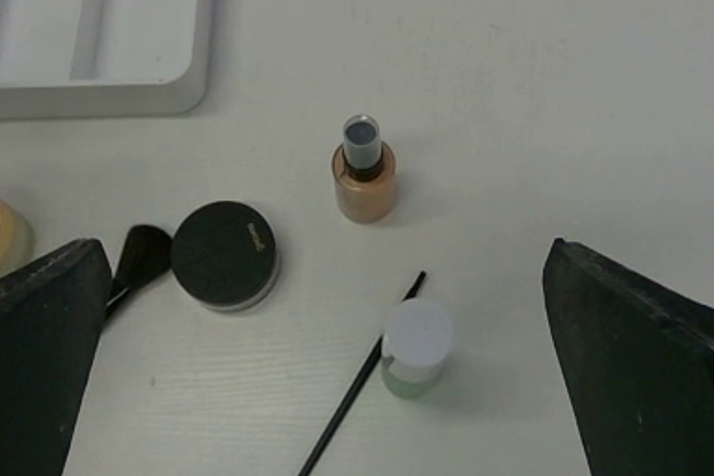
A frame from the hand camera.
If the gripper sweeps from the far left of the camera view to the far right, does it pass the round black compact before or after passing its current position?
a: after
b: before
b
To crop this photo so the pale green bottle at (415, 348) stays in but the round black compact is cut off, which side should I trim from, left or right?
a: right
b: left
b
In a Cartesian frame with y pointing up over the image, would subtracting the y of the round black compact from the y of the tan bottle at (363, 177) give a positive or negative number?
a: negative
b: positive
b
